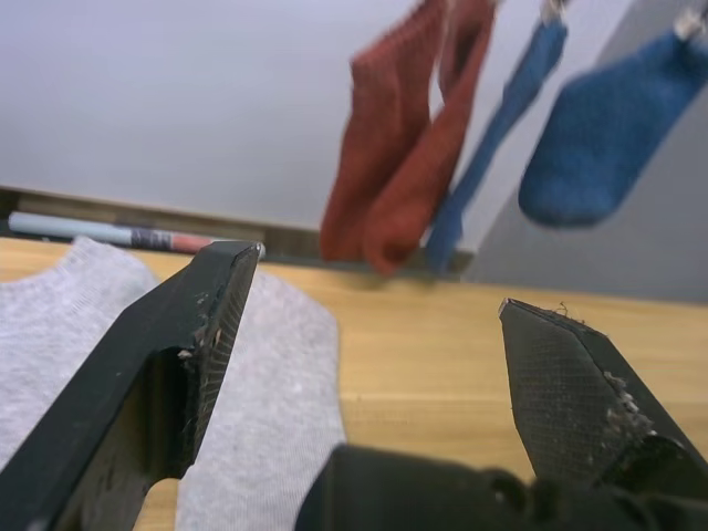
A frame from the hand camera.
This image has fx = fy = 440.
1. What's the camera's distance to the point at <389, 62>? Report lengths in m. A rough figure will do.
It's roughly 0.22 metres from the lens.
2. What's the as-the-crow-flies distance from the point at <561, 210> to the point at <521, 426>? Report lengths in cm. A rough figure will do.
Close to 34 centimetres.
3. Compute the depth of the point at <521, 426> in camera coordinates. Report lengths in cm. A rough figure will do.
Maybe 9 centimetres.
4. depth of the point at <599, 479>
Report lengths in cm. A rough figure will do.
7 centimetres, roughly.
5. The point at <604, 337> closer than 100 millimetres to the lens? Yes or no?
Yes.
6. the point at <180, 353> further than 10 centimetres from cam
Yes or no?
No.
